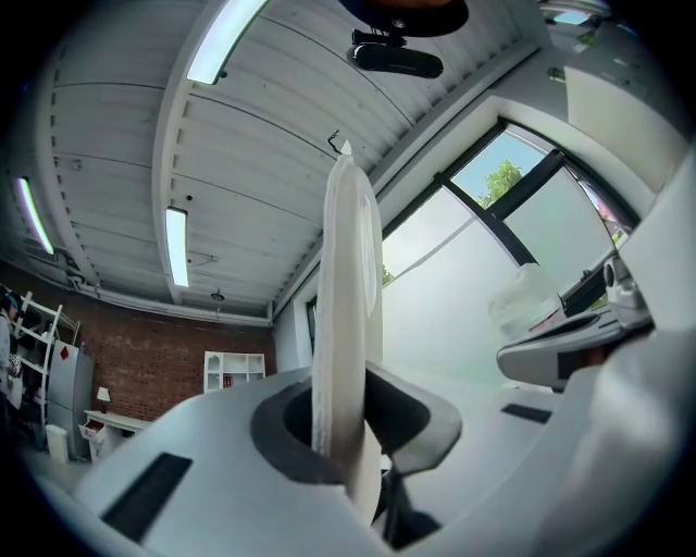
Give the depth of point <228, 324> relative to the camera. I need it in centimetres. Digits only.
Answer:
263.5
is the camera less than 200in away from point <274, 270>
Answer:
yes
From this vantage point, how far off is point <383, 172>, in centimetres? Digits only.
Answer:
134.9
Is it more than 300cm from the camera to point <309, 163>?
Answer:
no
